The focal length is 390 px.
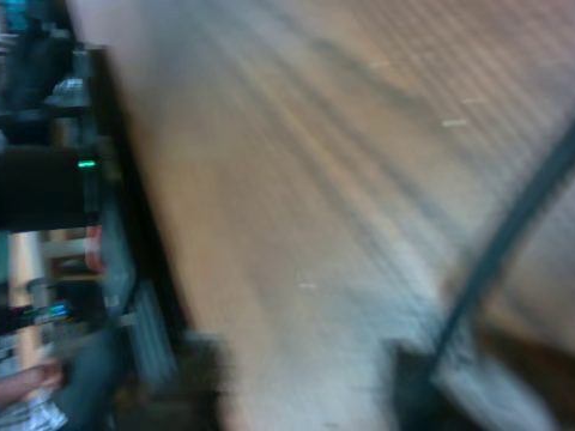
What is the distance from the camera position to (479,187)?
95 mm

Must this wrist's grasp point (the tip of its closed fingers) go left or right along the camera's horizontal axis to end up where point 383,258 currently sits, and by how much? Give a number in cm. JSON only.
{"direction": "right", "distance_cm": 2.5}

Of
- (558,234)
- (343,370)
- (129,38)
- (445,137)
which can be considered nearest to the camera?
(558,234)

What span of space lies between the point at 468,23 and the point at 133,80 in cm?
29.7

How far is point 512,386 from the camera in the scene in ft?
0.301

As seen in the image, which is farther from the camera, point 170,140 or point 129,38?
point 129,38

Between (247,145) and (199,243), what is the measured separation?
0.271 feet

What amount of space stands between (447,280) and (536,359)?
0.089 feet

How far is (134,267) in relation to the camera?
0.262m

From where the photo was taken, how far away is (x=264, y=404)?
7.50 inches

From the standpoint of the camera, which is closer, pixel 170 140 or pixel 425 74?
pixel 425 74

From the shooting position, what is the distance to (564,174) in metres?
0.079

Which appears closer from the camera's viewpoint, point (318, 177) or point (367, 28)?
point (367, 28)

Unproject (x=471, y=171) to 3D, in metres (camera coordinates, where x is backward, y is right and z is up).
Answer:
(-0.096, 0.047, 0.011)

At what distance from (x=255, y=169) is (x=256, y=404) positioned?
0.117 m

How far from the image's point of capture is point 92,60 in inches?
13.68

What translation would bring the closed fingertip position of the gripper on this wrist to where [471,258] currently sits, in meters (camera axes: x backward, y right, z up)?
(-0.003, 0.042, 0.023)

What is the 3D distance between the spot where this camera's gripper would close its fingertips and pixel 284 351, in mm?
82

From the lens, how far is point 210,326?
0.776ft

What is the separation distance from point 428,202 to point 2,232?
0.904 feet

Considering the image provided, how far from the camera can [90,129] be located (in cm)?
30.1

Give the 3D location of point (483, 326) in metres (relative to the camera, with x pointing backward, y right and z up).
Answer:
(-0.097, 0.050, -0.028)

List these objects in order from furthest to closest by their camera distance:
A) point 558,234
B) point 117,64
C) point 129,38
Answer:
point 117,64 → point 129,38 → point 558,234

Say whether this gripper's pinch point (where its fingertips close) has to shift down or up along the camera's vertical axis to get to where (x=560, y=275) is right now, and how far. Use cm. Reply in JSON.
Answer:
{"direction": "up", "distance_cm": 2.1}

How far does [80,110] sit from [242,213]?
0.679ft

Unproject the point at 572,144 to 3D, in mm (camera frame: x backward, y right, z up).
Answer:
(-78, 60, 15)

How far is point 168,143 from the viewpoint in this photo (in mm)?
270
